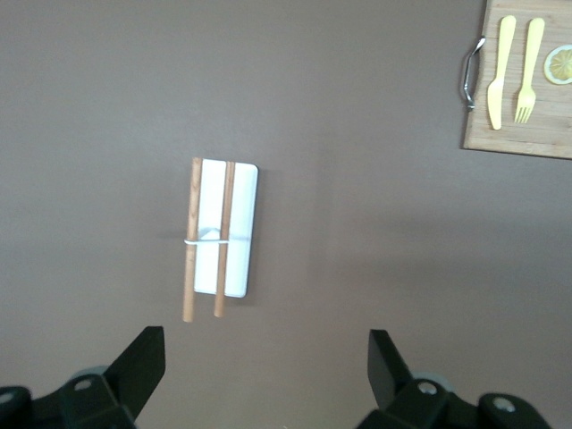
* **foreground pick, the point at x=221, y=309 vs the point at x=107, y=351:** The point at x=221, y=309.
* **nearer of the point at x=290, y=374 and the point at x=459, y=34:** The point at x=459, y=34.
* **the point at x=473, y=170 depth from viewpoint:** 58.3 centimeters.
* **the point at x=401, y=289 to the point at x=221, y=309 dist:** 31.6 centimeters.
* **the point at x=259, y=253 distance to camera:** 62.0 centimeters.
